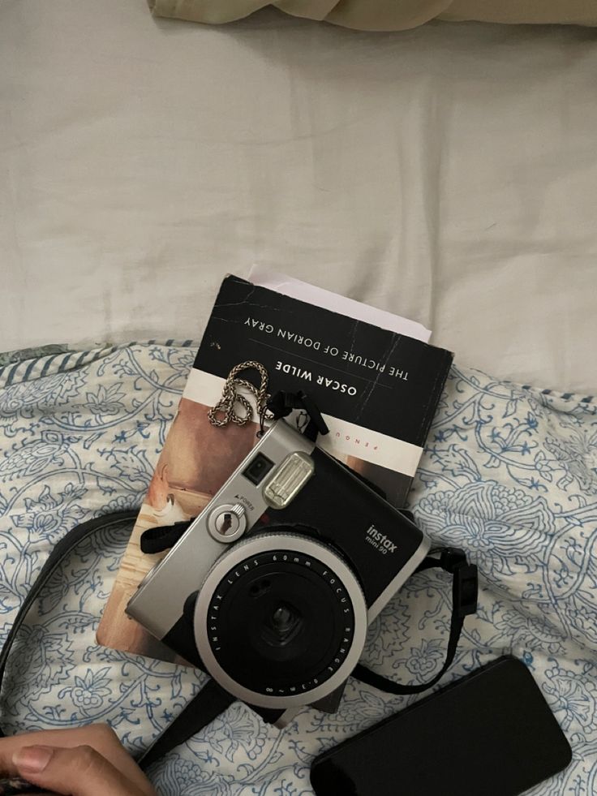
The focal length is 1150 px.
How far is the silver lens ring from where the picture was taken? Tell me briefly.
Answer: Roughly 50.1 centimetres.
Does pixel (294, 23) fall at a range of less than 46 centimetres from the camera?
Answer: no
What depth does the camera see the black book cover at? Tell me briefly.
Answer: 56.3 centimetres.
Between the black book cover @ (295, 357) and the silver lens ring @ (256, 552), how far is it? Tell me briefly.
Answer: About 10.8 centimetres apart.
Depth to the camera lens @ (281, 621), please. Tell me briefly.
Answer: Depth: 52.1 centimetres.
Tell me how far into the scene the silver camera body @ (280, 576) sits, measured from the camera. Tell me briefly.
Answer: 50.5 centimetres.
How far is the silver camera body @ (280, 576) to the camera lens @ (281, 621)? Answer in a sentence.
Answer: That's roughly 2.8 centimetres.
